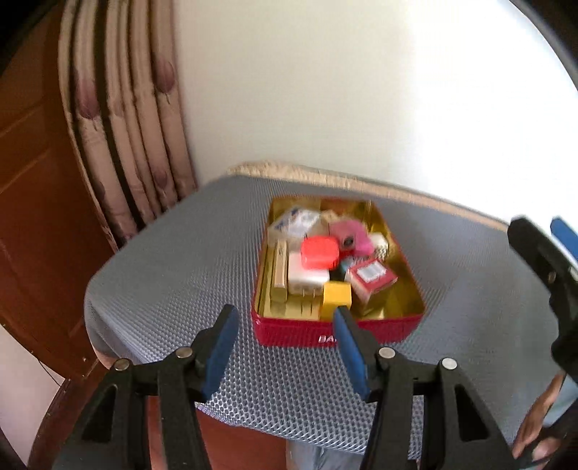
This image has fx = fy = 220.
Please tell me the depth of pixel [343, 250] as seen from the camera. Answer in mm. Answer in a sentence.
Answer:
From where the picture was taken, pixel [343, 250] is about 265mm away.
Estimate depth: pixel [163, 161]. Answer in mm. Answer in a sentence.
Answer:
In camera coordinates, pixel [163, 161] has a depth of 647mm.
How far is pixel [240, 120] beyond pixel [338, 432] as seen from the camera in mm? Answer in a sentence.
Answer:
From the camera, pixel [240, 120] is more distant than pixel [338, 432] by 431mm.
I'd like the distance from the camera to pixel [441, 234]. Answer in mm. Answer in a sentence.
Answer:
Looking through the camera, pixel [441, 234] is about 353mm away.
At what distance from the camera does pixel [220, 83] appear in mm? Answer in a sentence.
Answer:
In camera coordinates, pixel [220, 83] has a depth of 508mm.
